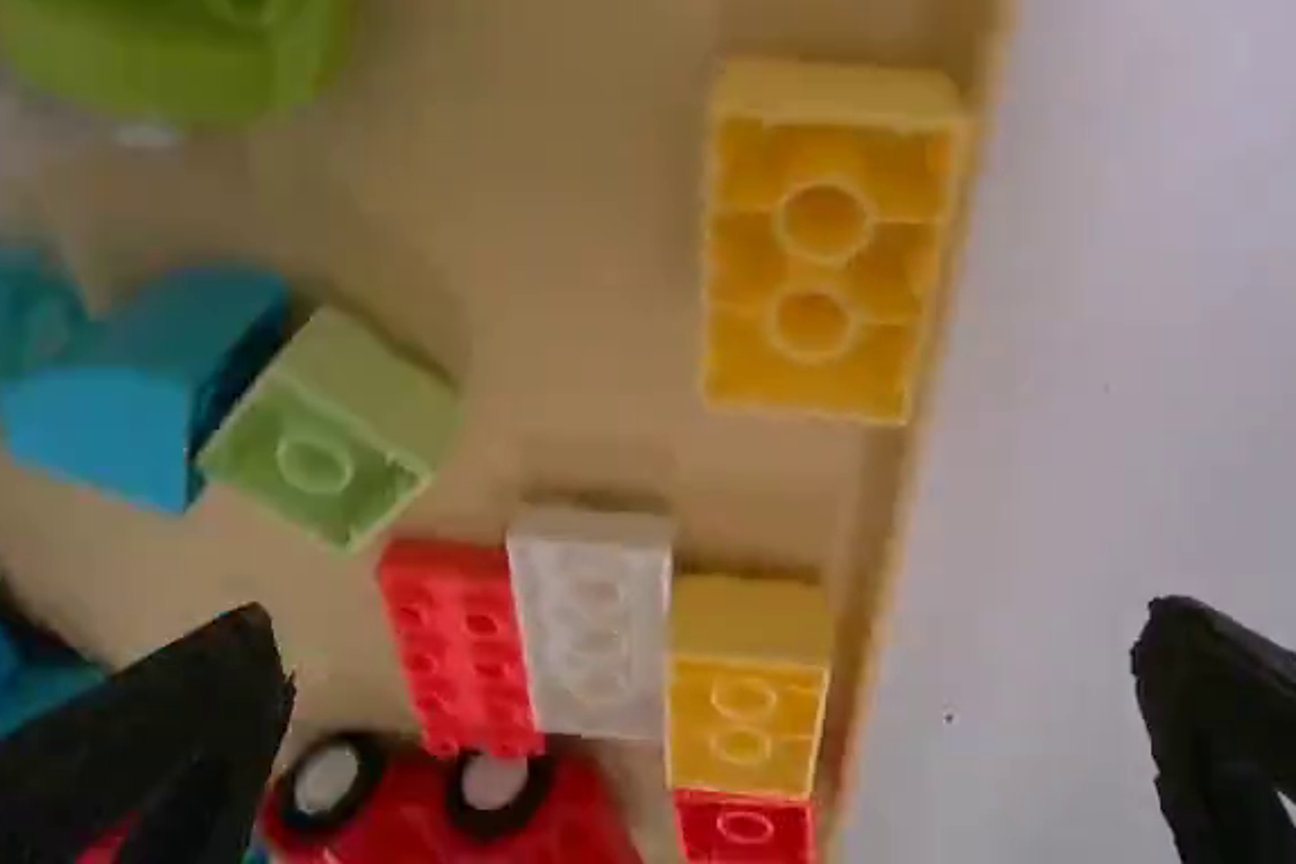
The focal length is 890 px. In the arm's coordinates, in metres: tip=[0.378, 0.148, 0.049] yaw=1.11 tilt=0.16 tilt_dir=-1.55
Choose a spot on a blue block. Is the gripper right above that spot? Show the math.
Blue block: pixel (114, 417)
Where the gripper would land: (755, 402)
Offset right in the picture ≈ -0.102 m
Offset up in the picture ≈ -0.006 m
Picture right, in the arm's axes = (cos(yaw), sin(yaw)) = (cos(1.11), sin(1.11)) = (0.445, 0.896)
Picture up, in the arm's axes = (-sin(yaw), cos(yaw)) = (-0.896, 0.445)
Move = offset right * picture right + offset up * picture up = -0.102 * (0.445, 0.896) + (-0.006) * (-0.896, 0.445) = (-0.040, -0.094) m
Goal = tip + move = (0.378, 0.148) + (-0.040, -0.094) = (0.338, 0.054) m
Distance to move = sqrt((-0.040)^2 + (-0.094)^2) = 0.102 m
Lined up (within 0.02 m)? 0.102 >= 0.02, so no
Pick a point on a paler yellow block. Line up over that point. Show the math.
Paler yellow block: pixel (747, 636)
Where the gripper would land: (755, 402)
Offset right in the picture ≈ -0.001 m
Offset up in the picture ≈ -0.062 m
Picture right, in the arm's axes = (cos(yaw), sin(yaw)) = (cos(1.11), sin(1.11)) = (0.445, 0.896)
Picture up, in the arm's axes = (-sin(yaw), cos(yaw)) = (-0.896, 0.445)
Move = offset right * picture right + offset up * picture up = -0.001 * (0.445, 0.896) + (-0.062) * (-0.896, 0.445) = (0.055, -0.028) m
Goal = tip + move = (0.378, 0.148) + (0.055, -0.028) = (0.433, 0.120) m
Distance to move = sqrt(0.055^2 + (-0.028)^2) = 0.062 m
Lined up before the move (within 0.02 m)? 0.062 >= 0.02, so no
